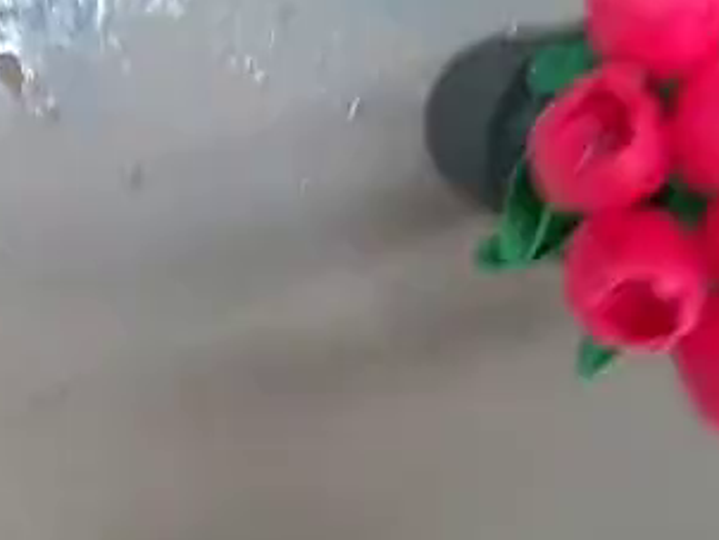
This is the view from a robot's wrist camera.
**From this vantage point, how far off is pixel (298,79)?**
52.6 cm

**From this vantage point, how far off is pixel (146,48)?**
51.4 cm

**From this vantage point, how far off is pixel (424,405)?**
57.5 cm

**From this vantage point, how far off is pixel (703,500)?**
60.6 cm

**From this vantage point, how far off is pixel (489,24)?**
53.0 cm

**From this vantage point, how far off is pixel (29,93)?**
51.3 cm

